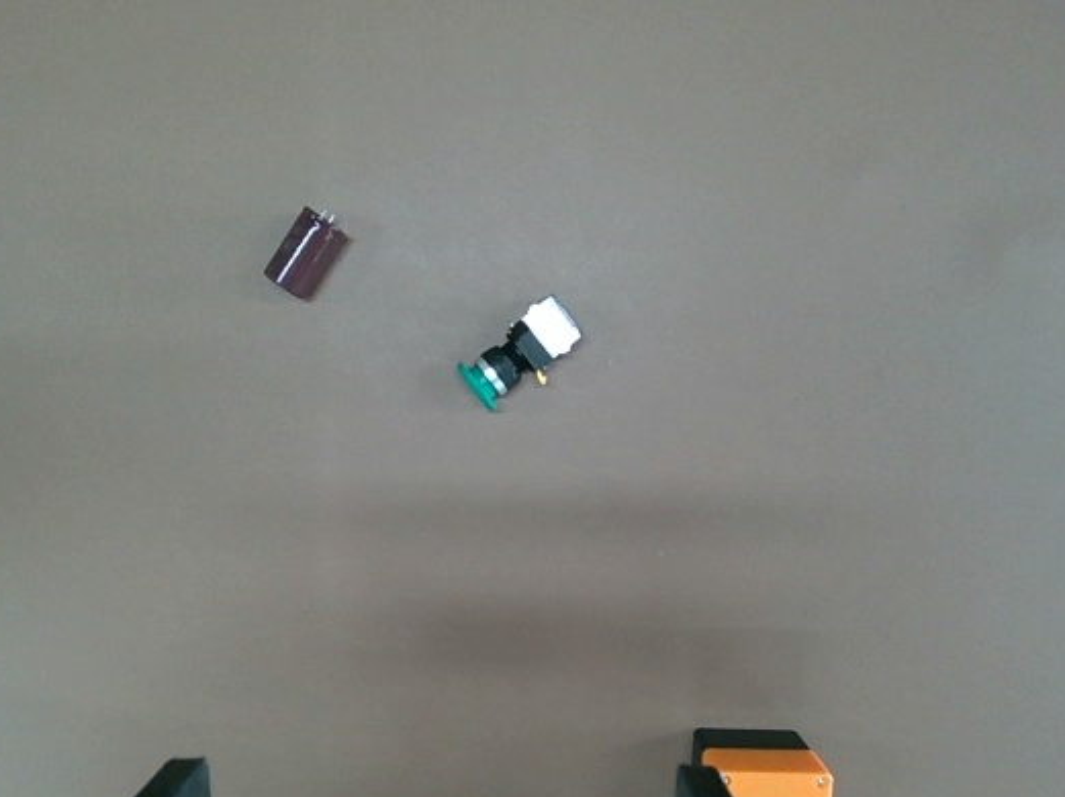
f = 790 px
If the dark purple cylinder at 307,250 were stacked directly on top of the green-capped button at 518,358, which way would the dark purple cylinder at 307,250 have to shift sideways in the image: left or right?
right

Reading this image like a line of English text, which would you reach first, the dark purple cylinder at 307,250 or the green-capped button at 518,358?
the dark purple cylinder

